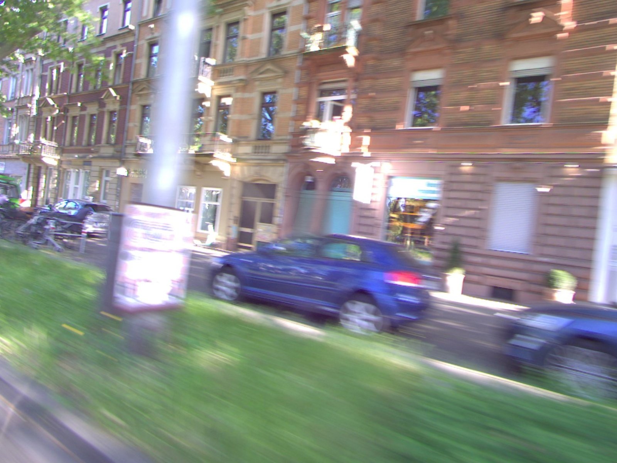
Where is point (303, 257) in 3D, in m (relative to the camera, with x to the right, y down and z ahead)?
(-0.08, 0.40, 6.17)

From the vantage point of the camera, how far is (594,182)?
10.2 meters

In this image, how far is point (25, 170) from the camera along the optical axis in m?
31.2

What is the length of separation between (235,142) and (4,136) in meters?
27.9

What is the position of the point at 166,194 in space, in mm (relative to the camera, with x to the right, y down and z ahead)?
(-1291, -323, 3579)

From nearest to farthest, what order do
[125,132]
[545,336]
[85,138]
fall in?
[545,336], [125,132], [85,138]

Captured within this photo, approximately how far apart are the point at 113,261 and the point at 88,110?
27.8m

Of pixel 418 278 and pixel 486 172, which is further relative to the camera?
pixel 486 172

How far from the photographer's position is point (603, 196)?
1010 centimetres

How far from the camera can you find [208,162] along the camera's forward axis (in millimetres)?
19185

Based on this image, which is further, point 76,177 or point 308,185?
point 76,177

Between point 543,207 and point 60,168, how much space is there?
1194 inches

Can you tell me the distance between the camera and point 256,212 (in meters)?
18.0

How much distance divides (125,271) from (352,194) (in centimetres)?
1219

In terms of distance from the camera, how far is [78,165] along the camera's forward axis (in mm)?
27061

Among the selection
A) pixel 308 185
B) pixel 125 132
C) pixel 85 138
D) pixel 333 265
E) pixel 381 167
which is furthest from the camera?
pixel 85 138

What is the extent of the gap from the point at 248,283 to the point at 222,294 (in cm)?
65

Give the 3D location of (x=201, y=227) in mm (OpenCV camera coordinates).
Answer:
(-5360, -204, 19542)

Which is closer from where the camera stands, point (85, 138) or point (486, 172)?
point (486, 172)

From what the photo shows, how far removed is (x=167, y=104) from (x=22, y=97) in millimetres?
37182

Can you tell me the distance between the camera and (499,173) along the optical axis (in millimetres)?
11689

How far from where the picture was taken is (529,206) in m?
11.3

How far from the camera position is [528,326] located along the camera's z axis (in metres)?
4.06
